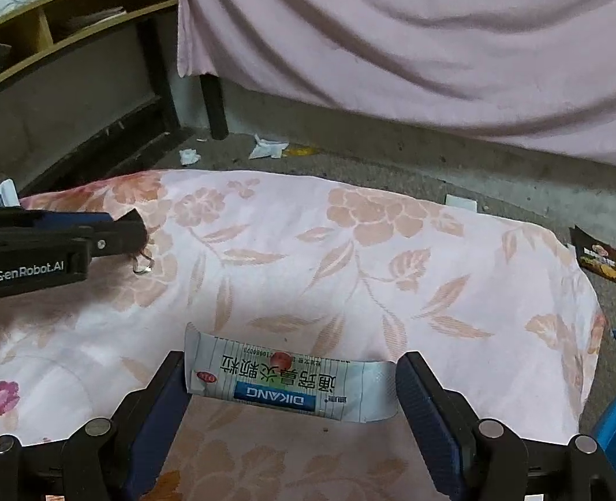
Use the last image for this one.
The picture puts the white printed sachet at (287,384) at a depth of 109 mm.
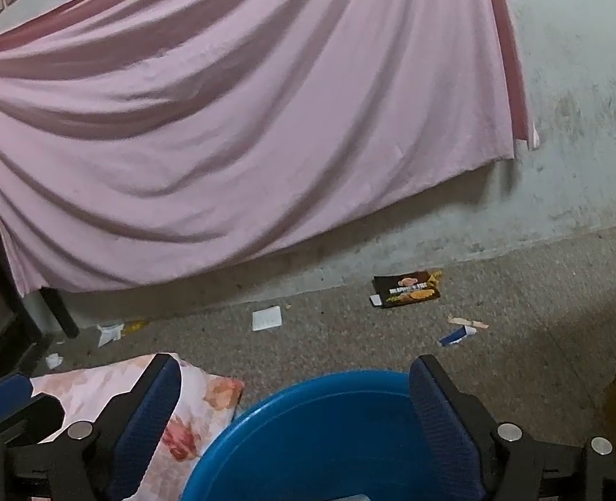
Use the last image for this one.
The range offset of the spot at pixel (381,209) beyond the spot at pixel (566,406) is 478 mm.
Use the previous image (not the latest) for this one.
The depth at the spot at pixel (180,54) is 929 mm.
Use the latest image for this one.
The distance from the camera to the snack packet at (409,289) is 1101 mm.
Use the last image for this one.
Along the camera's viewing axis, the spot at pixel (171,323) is 1218 mm out.
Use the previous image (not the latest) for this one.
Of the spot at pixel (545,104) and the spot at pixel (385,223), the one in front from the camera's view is the spot at pixel (385,223).
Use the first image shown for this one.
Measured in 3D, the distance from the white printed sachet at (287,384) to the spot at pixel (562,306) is 148 mm.
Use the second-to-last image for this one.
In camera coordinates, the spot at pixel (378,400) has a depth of 108 mm.
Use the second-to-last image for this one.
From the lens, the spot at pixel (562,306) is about 151 mm away.
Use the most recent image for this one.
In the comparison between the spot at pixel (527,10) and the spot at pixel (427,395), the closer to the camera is the spot at pixel (427,395).
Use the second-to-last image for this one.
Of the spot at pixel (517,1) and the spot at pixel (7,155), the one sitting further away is the spot at pixel (7,155).
